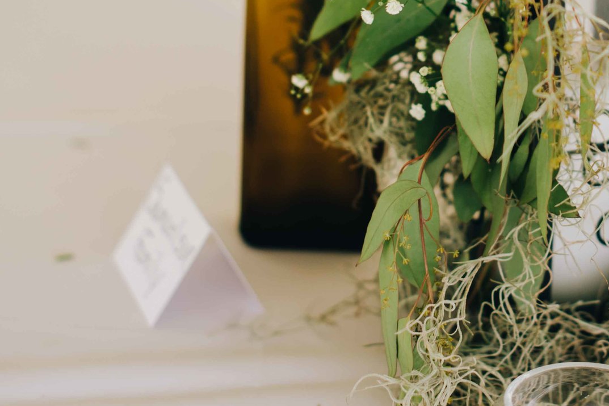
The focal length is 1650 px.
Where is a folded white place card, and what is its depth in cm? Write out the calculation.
Position in the image: (181, 262)
Opposite edges: (144, 203), (221, 325)
Size in pixels = √((221 - 144)² + (325 - 203)²) = 144 px
Physical size ≈ 6.4 cm
Depth = focal length × physical size / size in pixels = 1650 × 6.4 / 144 = 73.3 cm
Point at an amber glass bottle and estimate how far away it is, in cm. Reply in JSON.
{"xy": [273, 119], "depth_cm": 75.6}
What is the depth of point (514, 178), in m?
0.623
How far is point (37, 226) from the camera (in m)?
0.797
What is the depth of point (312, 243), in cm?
77.8
